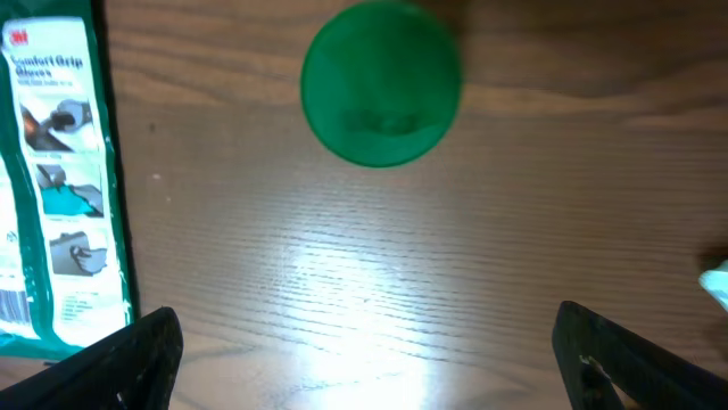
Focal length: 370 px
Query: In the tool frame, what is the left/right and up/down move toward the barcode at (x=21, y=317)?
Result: left 27.4 cm / down 13.4 cm
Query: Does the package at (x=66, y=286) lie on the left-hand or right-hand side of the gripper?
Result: left
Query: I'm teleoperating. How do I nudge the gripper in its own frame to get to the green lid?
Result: right 0.7 cm / up 5.6 cm / forward 8.1 cm
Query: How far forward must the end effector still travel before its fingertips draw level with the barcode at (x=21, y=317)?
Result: roughly 15.6 cm
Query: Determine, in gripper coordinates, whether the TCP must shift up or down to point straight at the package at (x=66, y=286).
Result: down
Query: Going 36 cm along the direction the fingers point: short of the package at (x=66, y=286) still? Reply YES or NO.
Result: NO
